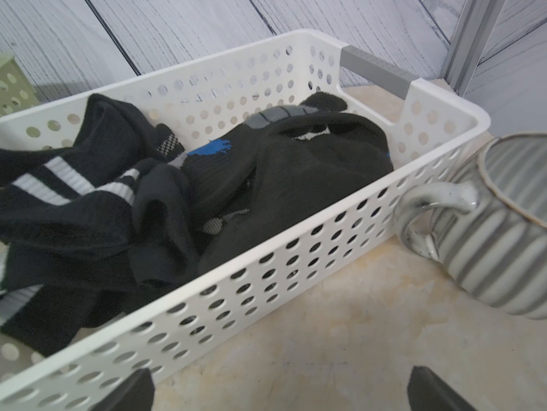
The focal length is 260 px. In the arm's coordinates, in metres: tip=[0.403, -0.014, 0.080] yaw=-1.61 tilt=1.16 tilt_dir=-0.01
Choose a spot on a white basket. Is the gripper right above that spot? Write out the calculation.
White basket: pixel (231, 280)
Going straight down, the gripper lands at: (290, 402)
Error right in the picture ≈ -0.023 m
Error up in the picture ≈ 0.032 m
Picture right, in the arm's axes = (cos(yaw), sin(yaw)) = (cos(-1.61), sin(-1.61)) = (-0.039, -0.999)
Picture up, in the arm's axes = (-sin(yaw), cos(yaw)) = (0.999, -0.039)
Move = error right · picture right + error up · picture up = -0.023 · (-0.039, -0.999) + 0.032 · (0.999, -0.039) = (0.033, 0.022) m
Goal = tip + move = (0.403, -0.014) + (0.033, 0.022) = (0.436, 0.008) m
Length of the move = √(0.033² + 0.022²) = 0.040 m
Lined up (within 0.02 m)? 0.040 ≥ 0.02, so no
